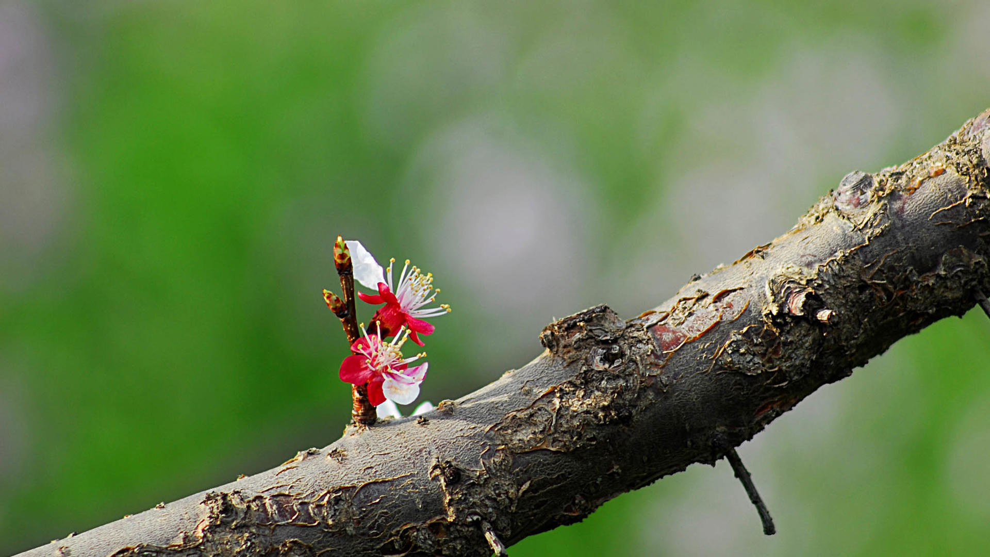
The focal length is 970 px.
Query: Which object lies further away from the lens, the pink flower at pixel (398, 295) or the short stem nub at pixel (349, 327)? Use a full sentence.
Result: Looking at the pink flower at pixel (398, 295) and the short stem nub at pixel (349, 327), the one further back is the pink flower.
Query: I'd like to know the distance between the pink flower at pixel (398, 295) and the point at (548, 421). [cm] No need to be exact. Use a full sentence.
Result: The Euclidean distance from the pink flower at pixel (398, 295) to the point at (548, 421) measures 6 centimeters.
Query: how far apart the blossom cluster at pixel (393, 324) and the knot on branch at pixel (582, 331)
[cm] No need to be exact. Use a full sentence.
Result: The blossom cluster at pixel (393, 324) and the knot on branch at pixel (582, 331) are 4 centimeters apart.
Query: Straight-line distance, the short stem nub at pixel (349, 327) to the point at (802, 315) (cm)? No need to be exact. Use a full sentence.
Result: The distance from the short stem nub at pixel (349, 327) to the point at (802, 315) is 8 centimeters.
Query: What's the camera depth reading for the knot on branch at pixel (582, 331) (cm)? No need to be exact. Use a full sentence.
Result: The estimated depth of the knot on branch at pixel (582, 331) from the camera is 17 centimeters.
